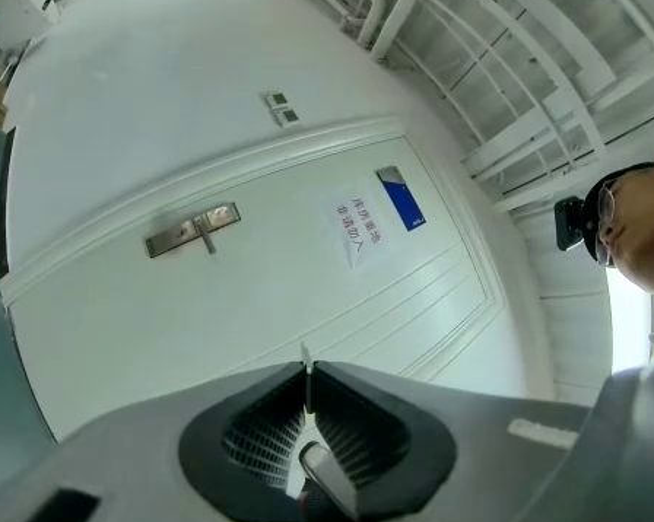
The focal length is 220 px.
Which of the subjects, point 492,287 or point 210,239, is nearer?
point 210,239

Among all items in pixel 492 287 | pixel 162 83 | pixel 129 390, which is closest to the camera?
pixel 129 390

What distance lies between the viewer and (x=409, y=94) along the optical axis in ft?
3.54

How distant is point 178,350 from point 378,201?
911 mm

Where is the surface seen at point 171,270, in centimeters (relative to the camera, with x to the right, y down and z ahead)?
(-50.5, 3.3, 61.4)

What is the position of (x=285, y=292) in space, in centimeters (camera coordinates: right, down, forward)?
(-13.7, 10.5, 71.4)

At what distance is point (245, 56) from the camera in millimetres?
814

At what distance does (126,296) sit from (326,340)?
27.50 inches

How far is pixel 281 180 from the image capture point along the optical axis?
30.38 inches

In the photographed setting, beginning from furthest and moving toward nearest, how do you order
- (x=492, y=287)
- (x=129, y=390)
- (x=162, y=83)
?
1. (x=492, y=287)
2. (x=162, y=83)
3. (x=129, y=390)

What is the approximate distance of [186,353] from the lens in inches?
23.04

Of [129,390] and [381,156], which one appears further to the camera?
[381,156]

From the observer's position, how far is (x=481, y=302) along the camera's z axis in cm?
97.7

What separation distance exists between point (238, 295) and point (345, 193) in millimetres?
546

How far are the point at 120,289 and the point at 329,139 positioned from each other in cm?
97.0

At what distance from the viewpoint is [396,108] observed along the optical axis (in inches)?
39.91

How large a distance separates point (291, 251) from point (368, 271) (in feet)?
0.97

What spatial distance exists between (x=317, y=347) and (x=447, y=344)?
22.69 inches

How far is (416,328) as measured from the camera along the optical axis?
2.757 feet

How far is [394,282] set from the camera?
842 mm

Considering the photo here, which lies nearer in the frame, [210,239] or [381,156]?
[210,239]

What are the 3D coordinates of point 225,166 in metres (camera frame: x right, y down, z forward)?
(-0.358, -0.342, 0.701)

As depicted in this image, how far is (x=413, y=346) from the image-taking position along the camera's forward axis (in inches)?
32.44
